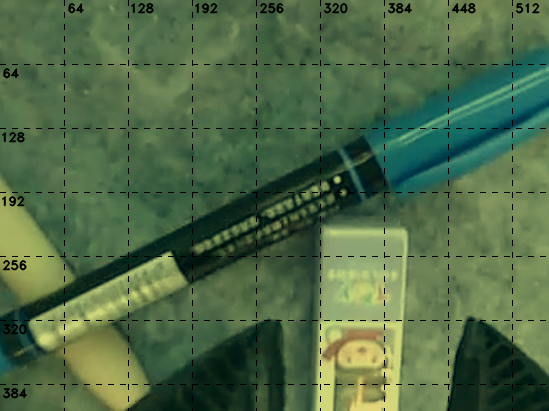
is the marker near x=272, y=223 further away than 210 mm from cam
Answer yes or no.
no
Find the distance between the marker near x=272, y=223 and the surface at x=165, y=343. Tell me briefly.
Straight line: 39 mm.
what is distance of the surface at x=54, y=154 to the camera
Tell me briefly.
Roughly 149 mm from the viewpoint.
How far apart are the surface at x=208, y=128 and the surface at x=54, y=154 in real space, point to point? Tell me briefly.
Looks like 31 mm.
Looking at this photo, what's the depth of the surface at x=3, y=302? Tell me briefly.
The depth is 154 mm.
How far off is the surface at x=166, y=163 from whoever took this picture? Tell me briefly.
That's 148 mm.
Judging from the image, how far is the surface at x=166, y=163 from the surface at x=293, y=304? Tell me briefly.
Approximately 39 mm.
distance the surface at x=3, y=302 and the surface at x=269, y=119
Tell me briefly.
Straight line: 67 mm.
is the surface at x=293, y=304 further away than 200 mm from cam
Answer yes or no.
no
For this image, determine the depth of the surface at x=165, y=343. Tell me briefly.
It's about 153 mm away.
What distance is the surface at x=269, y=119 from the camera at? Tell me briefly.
Around 145 mm.
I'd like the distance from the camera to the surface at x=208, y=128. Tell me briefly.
146 mm, roughly.
